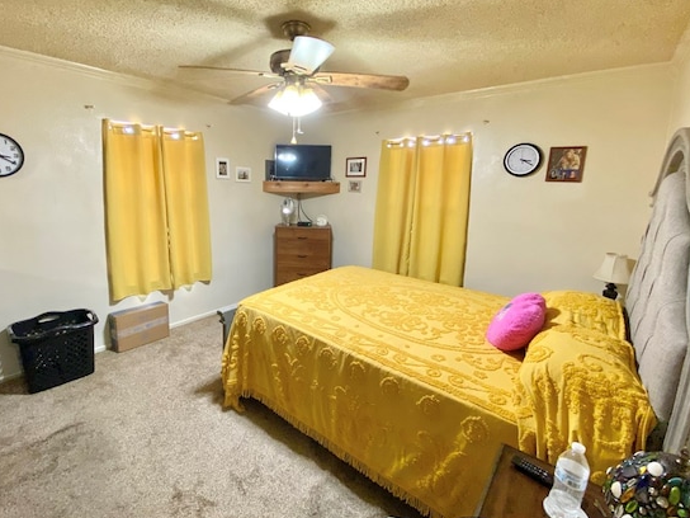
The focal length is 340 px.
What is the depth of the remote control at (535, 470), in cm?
102.1
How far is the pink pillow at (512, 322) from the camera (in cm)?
168.8
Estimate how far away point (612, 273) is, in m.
2.350
